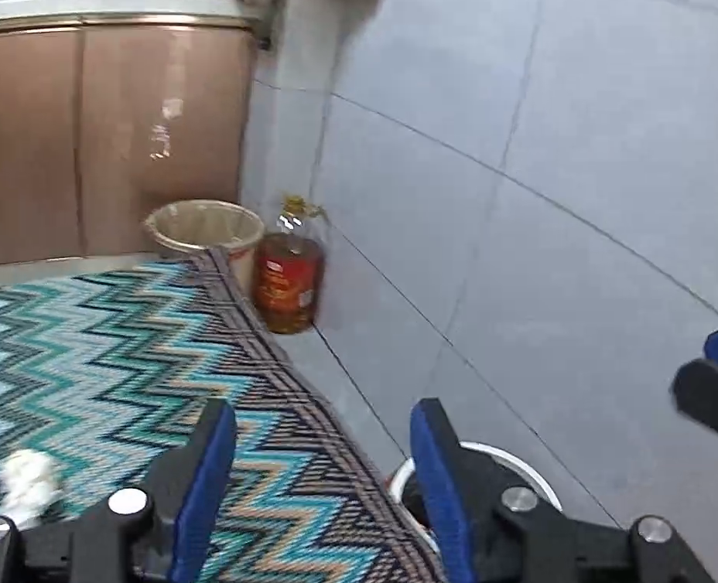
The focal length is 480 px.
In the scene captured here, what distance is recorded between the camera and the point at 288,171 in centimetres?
115.2

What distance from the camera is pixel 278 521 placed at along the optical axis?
0.927ft

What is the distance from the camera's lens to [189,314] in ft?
1.467

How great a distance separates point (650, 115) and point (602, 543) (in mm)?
524

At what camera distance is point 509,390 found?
2.252 ft

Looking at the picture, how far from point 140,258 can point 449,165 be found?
0.935 m

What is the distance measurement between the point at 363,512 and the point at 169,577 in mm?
262

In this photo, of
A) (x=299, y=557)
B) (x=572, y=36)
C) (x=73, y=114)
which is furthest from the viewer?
(x=73, y=114)

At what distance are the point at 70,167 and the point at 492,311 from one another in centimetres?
105.6

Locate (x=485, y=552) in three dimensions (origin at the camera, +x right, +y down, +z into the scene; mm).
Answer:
(23, 45, 72)

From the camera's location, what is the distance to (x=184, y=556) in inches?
2.67

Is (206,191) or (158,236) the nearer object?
(158,236)

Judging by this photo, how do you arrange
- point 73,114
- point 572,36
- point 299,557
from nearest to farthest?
point 299,557, point 572,36, point 73,114

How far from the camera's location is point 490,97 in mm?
650

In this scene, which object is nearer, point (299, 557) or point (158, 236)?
point (299, 557)

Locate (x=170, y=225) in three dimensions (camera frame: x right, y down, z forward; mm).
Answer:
(-457, -161, 1084)

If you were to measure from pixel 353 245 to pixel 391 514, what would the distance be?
2.622 ft

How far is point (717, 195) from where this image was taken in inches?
15.03

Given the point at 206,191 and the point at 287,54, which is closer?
the point at 287,54

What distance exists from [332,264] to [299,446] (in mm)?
849

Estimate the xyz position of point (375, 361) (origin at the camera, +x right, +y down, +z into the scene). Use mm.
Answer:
(37, 153, 1030)

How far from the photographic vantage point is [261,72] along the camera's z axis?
1.093 metres

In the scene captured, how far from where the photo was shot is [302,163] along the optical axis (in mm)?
1156
